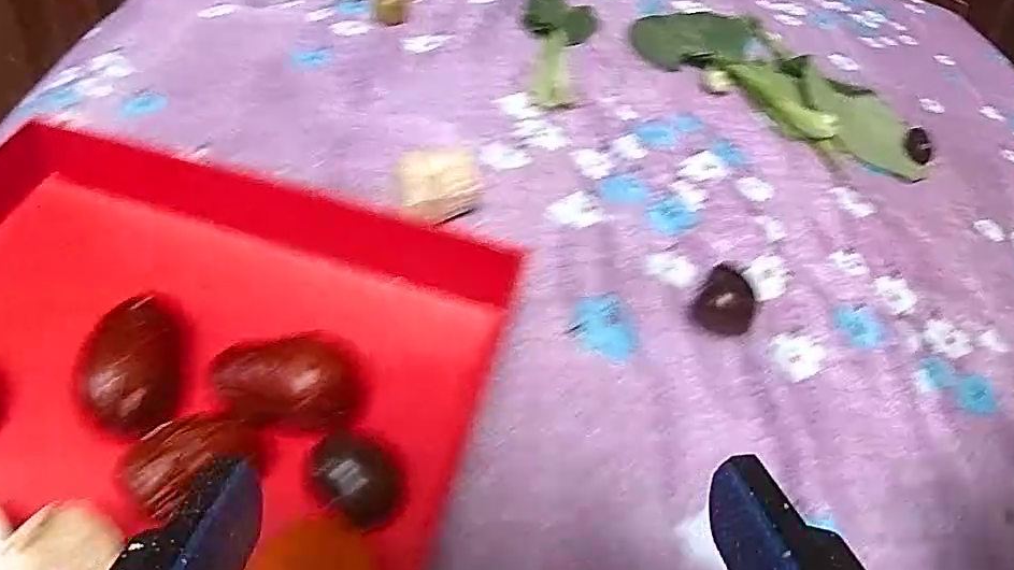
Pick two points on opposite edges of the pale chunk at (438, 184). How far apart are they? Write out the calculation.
Physical size ≈ 3.5 cm
Opposite edges: (398, 193), (481, 176)
Size in pixels = √((481 − 398)² + (193 − 176)²) = 85 px
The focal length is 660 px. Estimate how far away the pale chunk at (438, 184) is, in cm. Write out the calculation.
Depth = focal length × physical size / size in pixels = 660 × 3.5 / 85 = 27.2 cm
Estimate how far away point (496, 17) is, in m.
0.423
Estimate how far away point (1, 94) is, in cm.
119.5
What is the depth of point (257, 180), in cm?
23.1
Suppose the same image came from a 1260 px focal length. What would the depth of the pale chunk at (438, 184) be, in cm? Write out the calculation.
Depth = focal length × physical size / size in pixels = 1260 × 3.5 / 85 = 51.9 cm
